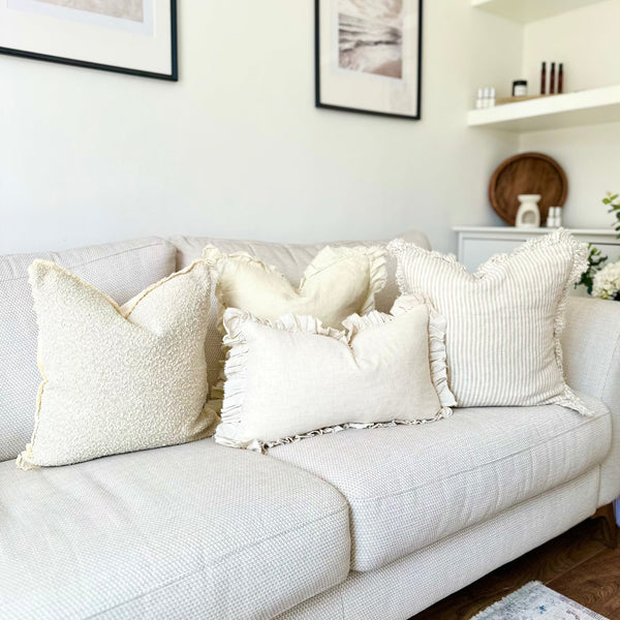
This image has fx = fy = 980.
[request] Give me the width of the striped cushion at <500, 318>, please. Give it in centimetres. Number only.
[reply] 42.5
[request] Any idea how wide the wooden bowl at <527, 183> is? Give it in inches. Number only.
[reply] 12.6
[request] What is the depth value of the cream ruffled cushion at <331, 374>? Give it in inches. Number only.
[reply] 90.3
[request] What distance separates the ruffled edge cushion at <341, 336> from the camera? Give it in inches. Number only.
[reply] 95.9
